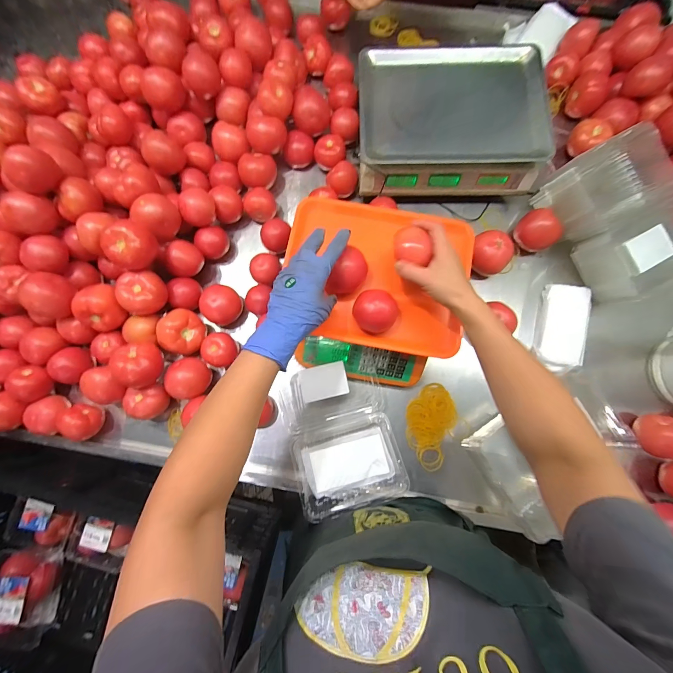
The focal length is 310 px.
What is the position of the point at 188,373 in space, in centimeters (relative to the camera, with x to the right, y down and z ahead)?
(-25.8, 6.5, 54.2)

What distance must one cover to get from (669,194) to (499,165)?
0.920ft

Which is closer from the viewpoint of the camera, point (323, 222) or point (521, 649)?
point (521, 649)

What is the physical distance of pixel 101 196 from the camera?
1.866 feet

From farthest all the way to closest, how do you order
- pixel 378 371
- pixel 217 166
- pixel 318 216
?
pixel 217 166 > pixel 378 371 > pixel 318 216

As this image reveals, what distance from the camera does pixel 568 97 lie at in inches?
24.75

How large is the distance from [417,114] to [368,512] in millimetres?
683

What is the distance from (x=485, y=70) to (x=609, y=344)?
0.559 meters

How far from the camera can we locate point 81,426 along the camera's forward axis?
0.537 metres

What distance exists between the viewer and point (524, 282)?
0.599 m

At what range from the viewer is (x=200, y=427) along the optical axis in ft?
0.984

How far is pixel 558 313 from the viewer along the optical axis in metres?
0.580

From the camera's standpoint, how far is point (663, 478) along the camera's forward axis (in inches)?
20.69

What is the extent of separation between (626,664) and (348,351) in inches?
16.82

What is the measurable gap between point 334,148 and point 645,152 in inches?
21.07

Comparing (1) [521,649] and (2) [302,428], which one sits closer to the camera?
(1) [521,649]

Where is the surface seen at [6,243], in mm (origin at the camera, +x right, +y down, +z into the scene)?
(-556, -157, 522)

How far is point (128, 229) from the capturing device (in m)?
0.484

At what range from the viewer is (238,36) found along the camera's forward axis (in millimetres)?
588

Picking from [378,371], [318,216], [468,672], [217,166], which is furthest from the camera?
[217,166]

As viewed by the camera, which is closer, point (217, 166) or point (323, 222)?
point (323, 222)

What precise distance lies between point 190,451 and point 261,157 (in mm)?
541

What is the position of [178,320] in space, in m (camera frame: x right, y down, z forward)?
(-0.276, -0.027, 0.544)
